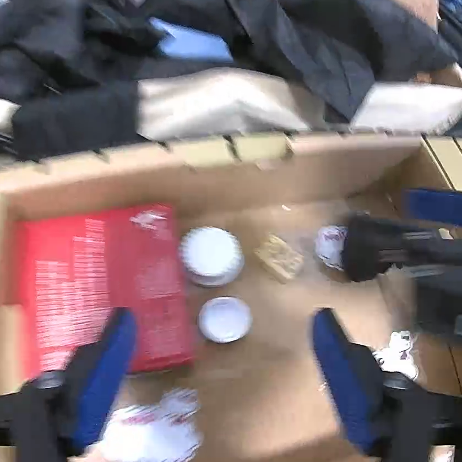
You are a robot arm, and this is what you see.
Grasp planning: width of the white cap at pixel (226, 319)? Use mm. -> 33 millimetres.
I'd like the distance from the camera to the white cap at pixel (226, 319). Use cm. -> 21 centimetres.
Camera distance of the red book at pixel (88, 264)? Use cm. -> 19 centimetres.
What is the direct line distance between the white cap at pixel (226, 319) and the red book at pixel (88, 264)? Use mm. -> 92 millimetres.
